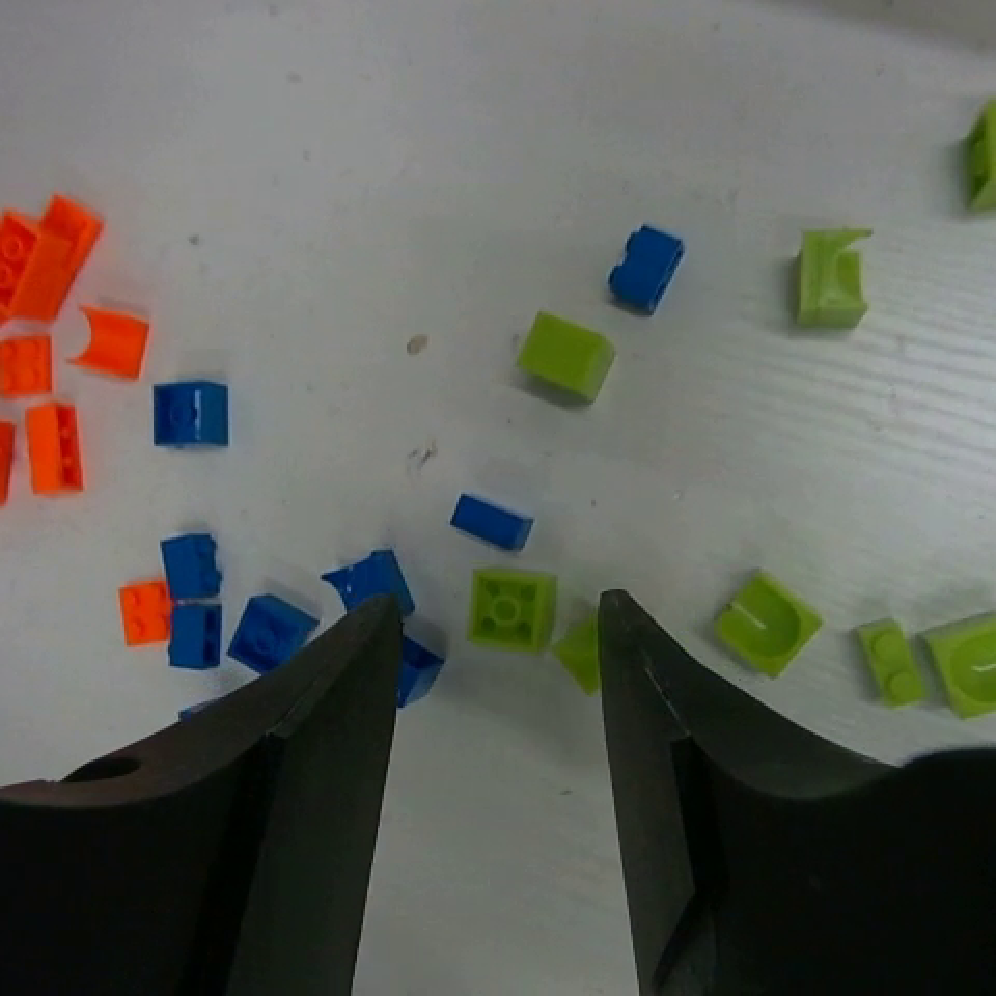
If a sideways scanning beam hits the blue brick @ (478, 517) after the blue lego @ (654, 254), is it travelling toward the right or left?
left
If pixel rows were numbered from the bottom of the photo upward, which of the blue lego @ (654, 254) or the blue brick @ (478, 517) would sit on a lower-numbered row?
the blue brick
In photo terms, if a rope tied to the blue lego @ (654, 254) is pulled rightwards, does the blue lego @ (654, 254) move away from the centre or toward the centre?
away from the centre
